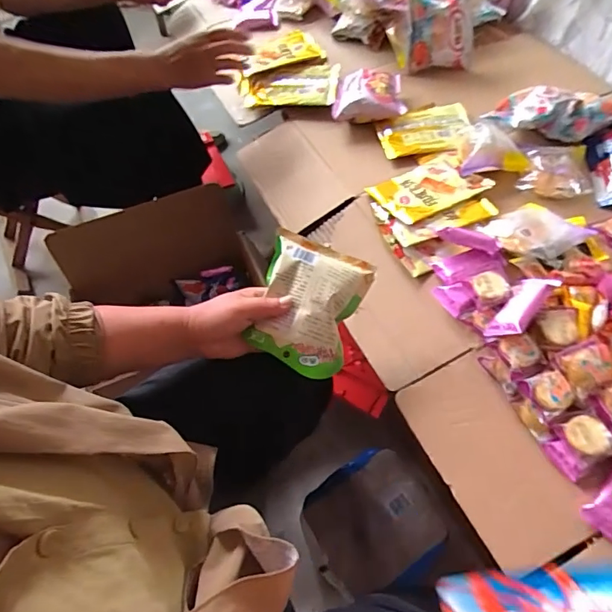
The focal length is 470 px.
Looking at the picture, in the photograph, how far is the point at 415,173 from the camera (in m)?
0.72

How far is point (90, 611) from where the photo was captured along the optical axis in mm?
285

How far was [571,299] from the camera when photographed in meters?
0.56

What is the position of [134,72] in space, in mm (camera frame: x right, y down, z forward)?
(-265, -361, 724)

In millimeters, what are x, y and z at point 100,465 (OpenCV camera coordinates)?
(-164, 127, 373)

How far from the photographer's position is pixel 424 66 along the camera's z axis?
0.84m

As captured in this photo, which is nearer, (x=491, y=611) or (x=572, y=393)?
(x=491, y=611)

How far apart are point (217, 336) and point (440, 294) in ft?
0.93

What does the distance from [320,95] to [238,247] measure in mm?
360

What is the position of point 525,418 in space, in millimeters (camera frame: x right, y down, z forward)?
(244, 125, 522)

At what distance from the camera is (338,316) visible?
54.3cm

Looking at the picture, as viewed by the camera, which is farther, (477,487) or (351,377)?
(351,377)

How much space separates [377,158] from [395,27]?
1.005 ft

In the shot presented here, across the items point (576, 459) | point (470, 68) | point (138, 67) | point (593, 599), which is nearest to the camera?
point (593, 599)

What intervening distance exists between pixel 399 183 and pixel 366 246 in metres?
0.11

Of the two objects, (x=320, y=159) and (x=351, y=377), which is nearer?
(x=320, y=159)

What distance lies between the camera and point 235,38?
73.0cm

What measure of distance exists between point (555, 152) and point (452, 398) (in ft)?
1.36

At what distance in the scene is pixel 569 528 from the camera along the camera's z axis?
46.8 centimetres

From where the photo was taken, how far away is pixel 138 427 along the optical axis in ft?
1.29

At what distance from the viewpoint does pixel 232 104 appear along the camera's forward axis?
86.8 cm

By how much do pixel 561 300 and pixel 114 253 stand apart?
0.85 meters

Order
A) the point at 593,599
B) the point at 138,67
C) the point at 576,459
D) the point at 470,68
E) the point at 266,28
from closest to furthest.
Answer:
1. the point at 593,599
2. the point at 576,459
3. the point at 138,67
4. the point at 470,68
5. the point at 266,28
